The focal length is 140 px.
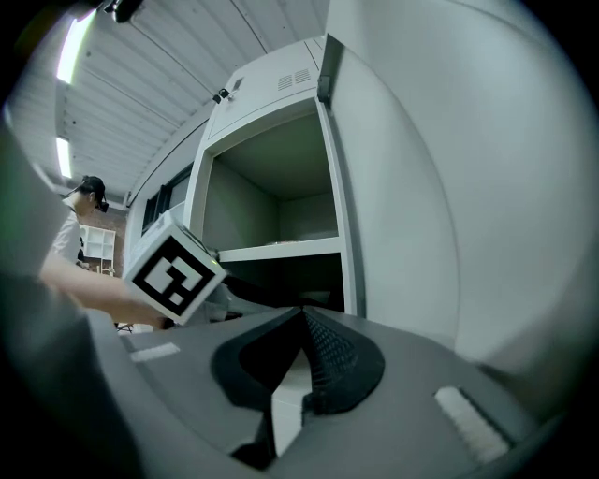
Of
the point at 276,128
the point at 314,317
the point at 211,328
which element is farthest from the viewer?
the point at 276,128

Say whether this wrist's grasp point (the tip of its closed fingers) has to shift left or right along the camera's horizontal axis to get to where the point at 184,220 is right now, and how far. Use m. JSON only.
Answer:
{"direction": "left", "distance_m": 0.203}

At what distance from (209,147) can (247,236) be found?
0.24m

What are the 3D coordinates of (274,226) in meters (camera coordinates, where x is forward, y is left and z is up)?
(0.551, 0.104, 0.042)

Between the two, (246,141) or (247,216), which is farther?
(247,216)

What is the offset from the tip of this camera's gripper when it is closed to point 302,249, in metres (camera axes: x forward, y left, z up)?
(0.087, -0.009, 0.037)

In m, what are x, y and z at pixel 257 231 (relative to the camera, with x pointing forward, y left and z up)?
(0.438, 0.137, 0.019)

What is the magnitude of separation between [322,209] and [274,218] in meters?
0.19

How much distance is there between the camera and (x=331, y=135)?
5.50 inches

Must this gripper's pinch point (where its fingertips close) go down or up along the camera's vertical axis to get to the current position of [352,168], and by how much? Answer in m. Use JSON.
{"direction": "up", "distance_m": 0.120}

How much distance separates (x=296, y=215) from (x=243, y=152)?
0.34 meters

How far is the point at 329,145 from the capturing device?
0.14 metres

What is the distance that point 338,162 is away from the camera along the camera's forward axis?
0.13 m

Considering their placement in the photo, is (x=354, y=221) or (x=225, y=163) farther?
(x=225, y=163)

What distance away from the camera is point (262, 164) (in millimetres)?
316

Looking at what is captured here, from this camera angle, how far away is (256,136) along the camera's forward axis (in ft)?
0.73

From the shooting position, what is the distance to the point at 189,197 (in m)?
0.22

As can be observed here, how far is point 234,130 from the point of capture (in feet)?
0.68

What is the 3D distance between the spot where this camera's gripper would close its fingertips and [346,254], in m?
0.06

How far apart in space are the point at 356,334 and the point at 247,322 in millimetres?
62

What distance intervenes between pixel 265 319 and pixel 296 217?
51.7cm

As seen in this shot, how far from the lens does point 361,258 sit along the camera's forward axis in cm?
11.8

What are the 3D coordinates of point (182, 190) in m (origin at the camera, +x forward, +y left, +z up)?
(1.728, 1.819, 0.723)

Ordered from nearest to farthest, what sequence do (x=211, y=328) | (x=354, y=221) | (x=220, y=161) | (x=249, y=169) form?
(x=211, y=328) < (x=354, y=221) < (x=220, y=161) < (x=249, y=169)

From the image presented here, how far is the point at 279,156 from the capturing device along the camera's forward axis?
0.967 ft

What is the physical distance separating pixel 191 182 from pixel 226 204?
95mm

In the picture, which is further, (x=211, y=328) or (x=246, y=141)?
(x=246, y=141)
